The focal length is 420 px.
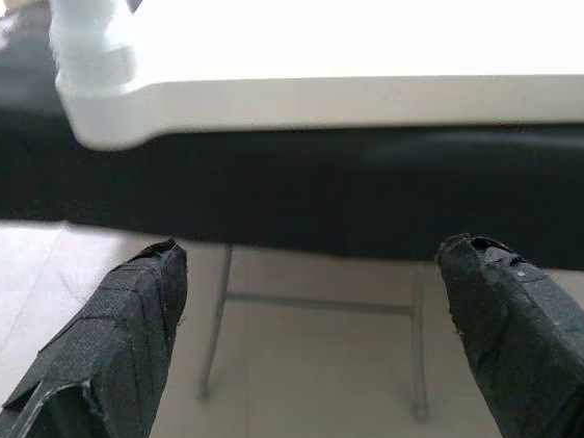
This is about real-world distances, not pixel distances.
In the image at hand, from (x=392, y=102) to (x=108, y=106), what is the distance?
177 mm

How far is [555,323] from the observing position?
6.9 centimetres

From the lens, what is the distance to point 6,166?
0.30 metres

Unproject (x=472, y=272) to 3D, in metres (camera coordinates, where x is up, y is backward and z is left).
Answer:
(-0.011, -0.088, -0.037)

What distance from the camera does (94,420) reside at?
60 millimetres

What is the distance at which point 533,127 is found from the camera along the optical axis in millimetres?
294

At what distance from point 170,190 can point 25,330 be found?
0.89 meters

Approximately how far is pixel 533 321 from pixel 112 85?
23.1 cm

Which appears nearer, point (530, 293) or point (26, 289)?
point (530, 293)

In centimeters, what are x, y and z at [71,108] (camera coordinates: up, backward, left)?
(6.3, -23.5, 12.7)

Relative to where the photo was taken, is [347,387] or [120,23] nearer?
[120,23]

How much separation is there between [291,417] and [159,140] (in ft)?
2.31

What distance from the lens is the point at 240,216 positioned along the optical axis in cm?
31.7

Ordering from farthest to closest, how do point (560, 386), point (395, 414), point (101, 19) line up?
1. point (395, 414)
2. point (101, 19)
3. point (560, 386)

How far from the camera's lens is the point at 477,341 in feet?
0.28

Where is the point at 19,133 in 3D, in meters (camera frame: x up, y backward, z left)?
(0.059, -0.284, 0.190)

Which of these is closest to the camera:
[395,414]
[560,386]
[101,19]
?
[560,386]

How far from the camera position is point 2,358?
90.3 centimetres

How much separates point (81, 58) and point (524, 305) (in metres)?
0.23

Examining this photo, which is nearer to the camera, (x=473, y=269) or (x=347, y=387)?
(x=473, y=269)

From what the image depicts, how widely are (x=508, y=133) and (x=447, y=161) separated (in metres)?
0.04

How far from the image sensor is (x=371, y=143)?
0.29 m

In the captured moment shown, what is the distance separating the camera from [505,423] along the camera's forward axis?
0.257ft
